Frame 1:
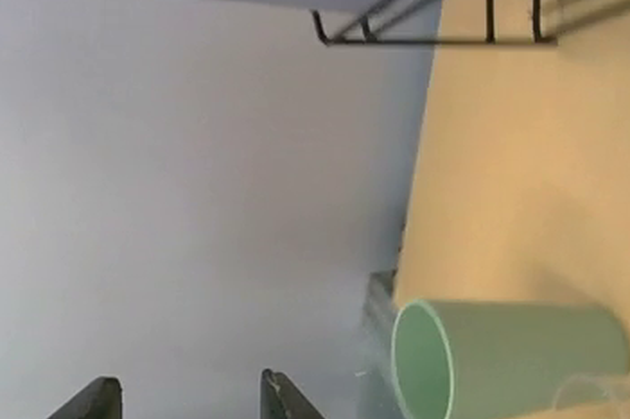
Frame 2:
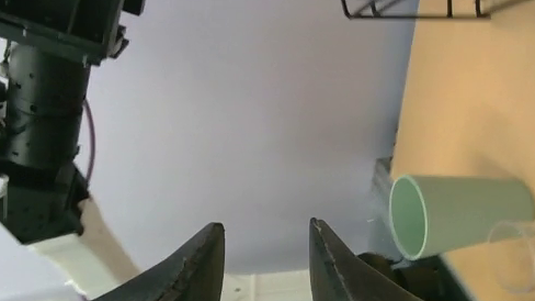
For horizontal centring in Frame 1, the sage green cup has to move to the left.
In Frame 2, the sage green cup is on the right.
